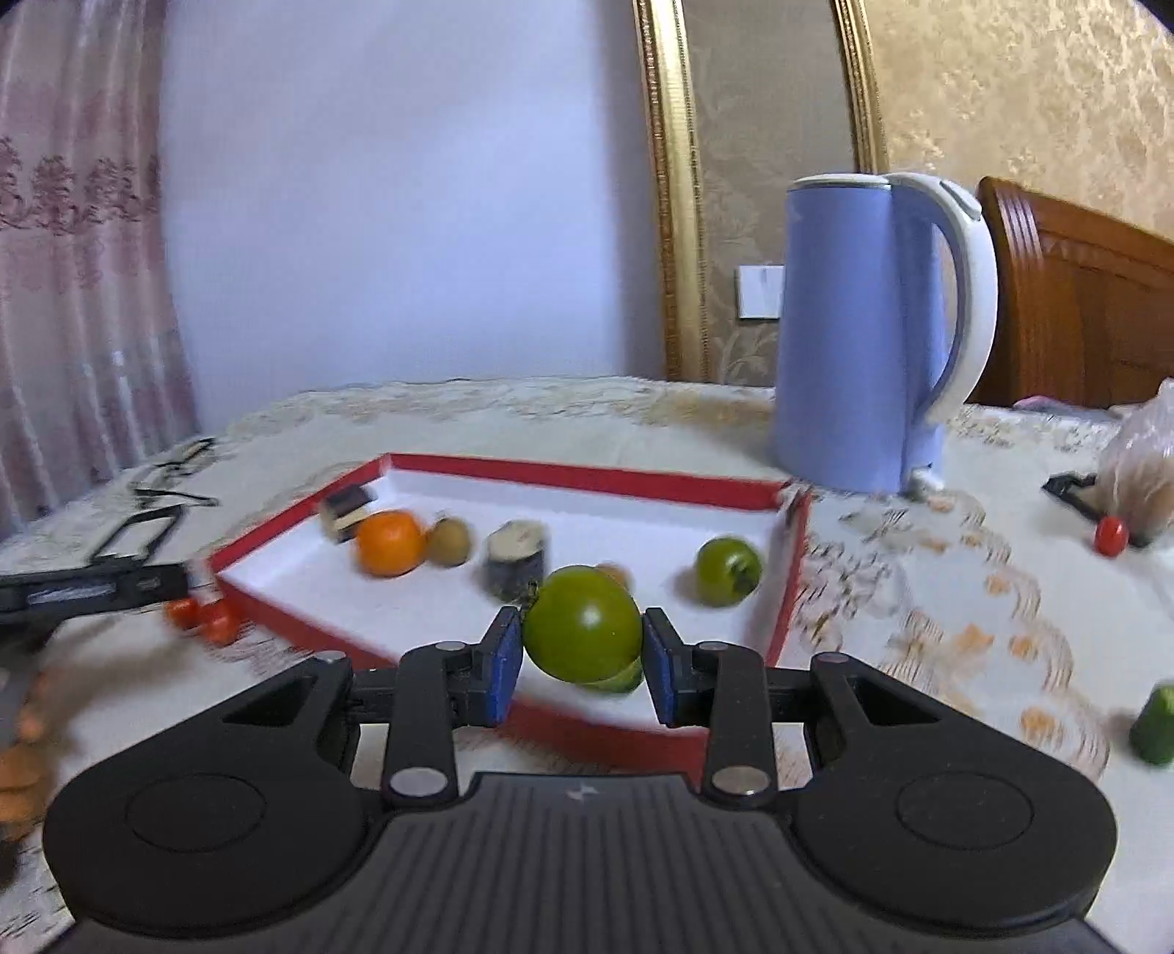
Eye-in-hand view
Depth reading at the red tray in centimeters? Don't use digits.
Thirty-six centimetres.
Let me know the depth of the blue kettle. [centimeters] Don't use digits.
Thirty-three centimetres.
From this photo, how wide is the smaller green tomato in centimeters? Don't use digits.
Three centimetres.
